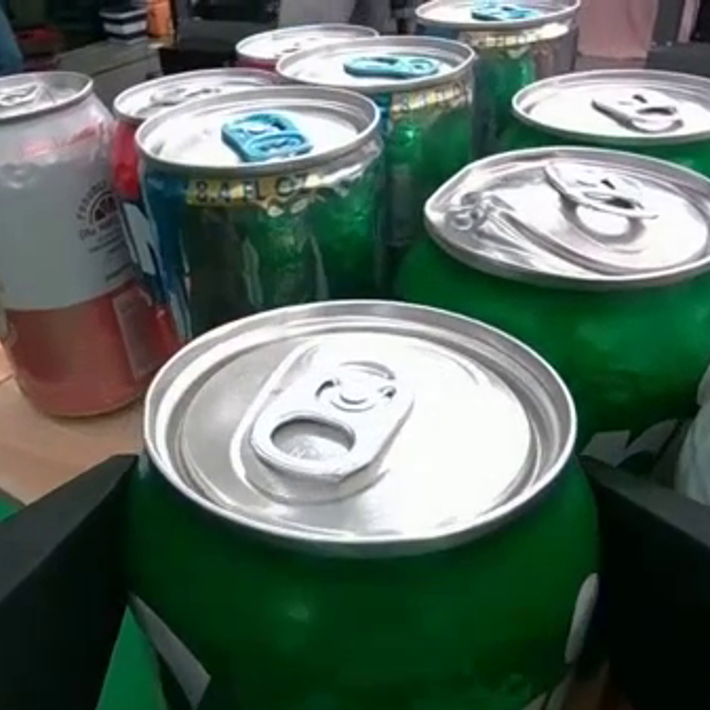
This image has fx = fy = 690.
For the TCP to aim directly at the red Coca-Cola can seen at (140, 95), the required in-plane correction is 6.3cm left and 6.2cm up.
In the gripper's forward direction, the gap from the tips to the red Coca-Cola can seen at (140, 95) measures 13.9cm.
To center on the pink-white can seen at (22, 137), the arm must translate left.
The along-axis distance from the fingertips to the pink-white can seen at (22, 137) works out to 12.9cm.
In this image, the depth of the green can seen at (363, 508) is roughly 7.5cm.
To be aimed dead at the pink-white can seen at (22, 137), I should move in my camera view up.
